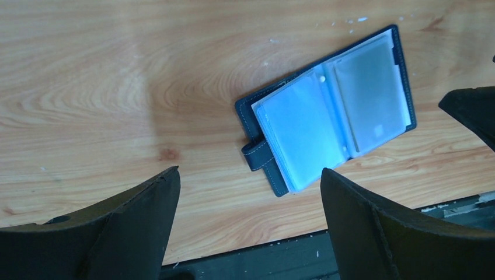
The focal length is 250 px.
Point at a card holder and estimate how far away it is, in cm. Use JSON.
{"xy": [327, 114], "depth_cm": 22.0}
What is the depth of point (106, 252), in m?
0.073
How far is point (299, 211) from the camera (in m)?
0.263
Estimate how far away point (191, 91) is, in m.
0.198
